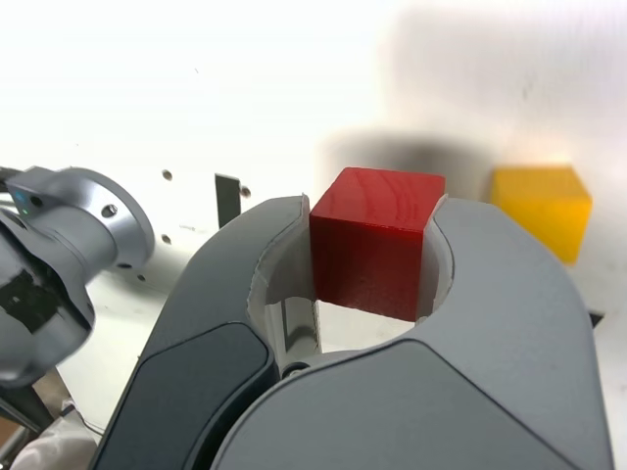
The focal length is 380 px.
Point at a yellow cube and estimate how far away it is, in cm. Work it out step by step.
Pixel: (542, 207)
Edge pixels: (507, 166), (585, 229)
Size in pixels = sqrt((585 - 507)**2 + (229 - 166)**2) = 100 px
True size ~ 5.3 cm
Distance = focal length * true size / size in pixels = 380 * 5.3 / 100 = 20.1 cm
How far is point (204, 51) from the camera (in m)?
0.23
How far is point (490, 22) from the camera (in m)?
0.18
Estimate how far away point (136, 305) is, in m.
0.41
